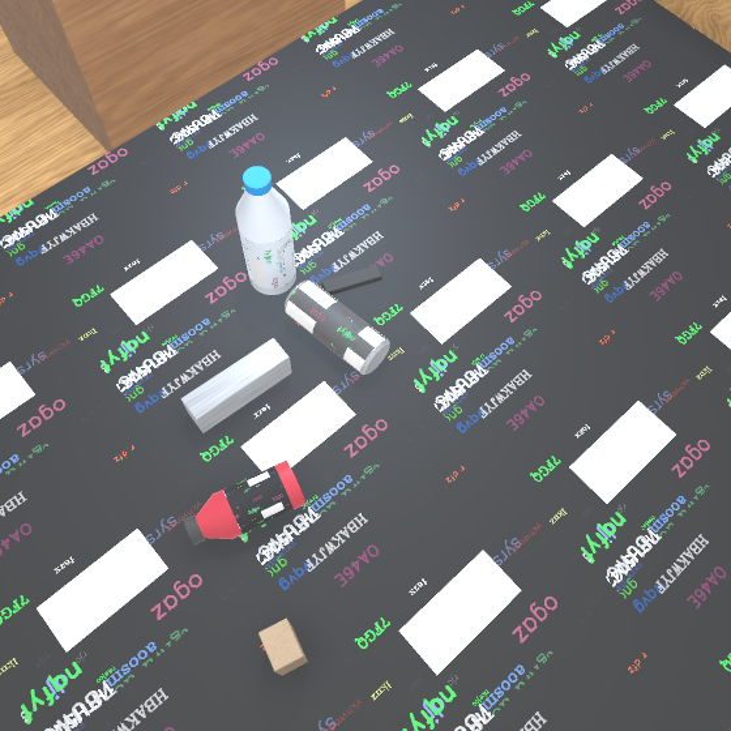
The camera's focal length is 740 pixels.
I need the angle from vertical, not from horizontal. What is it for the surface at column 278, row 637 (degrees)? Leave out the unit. 90
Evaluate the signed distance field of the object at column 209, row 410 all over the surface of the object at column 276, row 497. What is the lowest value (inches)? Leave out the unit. 3.3
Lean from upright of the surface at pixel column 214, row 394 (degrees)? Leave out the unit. 90
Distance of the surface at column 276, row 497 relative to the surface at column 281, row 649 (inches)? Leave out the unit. 6.4
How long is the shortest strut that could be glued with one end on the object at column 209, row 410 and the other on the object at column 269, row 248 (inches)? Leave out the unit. 3.4
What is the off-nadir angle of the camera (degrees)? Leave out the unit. 25
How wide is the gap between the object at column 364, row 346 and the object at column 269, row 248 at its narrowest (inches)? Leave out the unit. 1.0
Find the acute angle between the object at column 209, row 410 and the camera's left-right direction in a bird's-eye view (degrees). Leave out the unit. 38
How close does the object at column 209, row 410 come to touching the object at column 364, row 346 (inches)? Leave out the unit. 1.6
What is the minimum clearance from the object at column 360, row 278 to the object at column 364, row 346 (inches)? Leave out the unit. 0.5
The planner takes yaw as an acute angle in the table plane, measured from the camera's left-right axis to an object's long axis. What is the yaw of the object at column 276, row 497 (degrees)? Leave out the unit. 27
